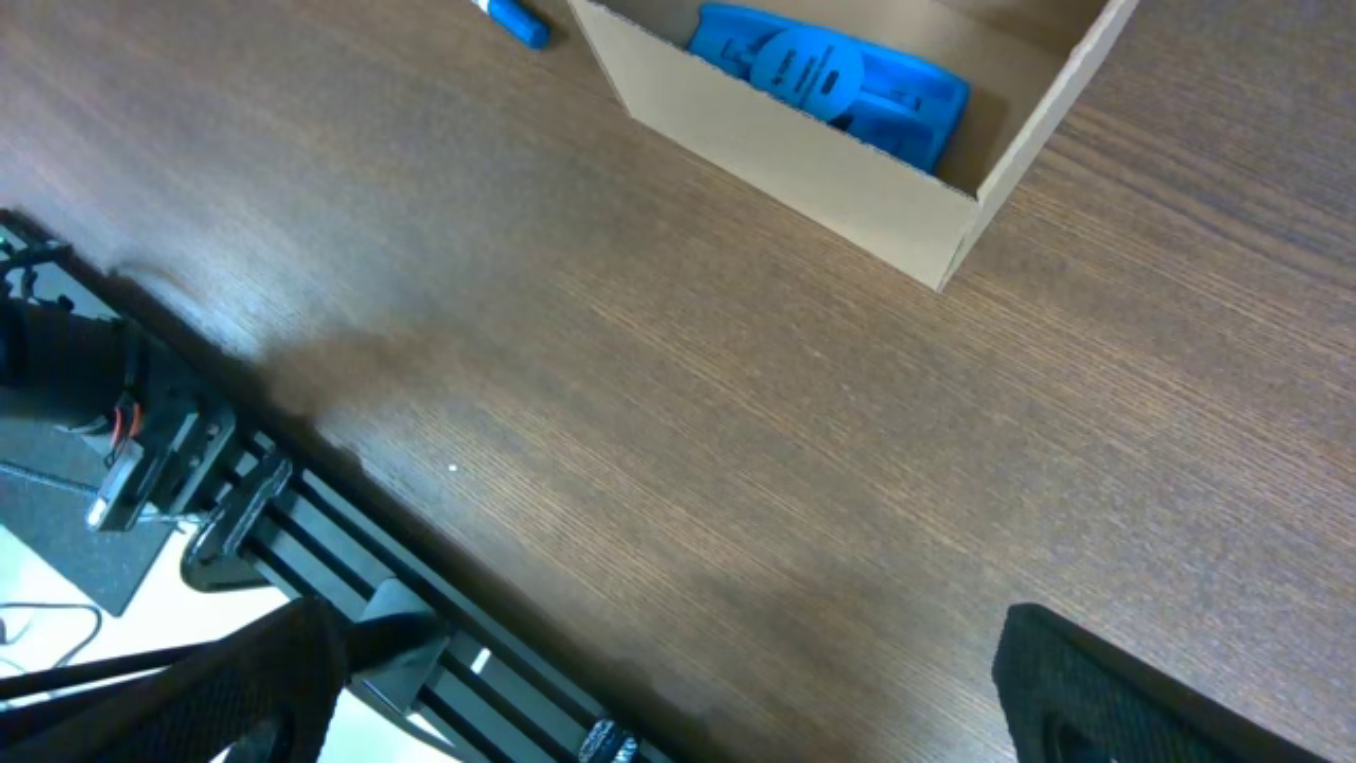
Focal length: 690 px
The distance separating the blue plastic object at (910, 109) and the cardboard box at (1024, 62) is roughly 7.0 cm.
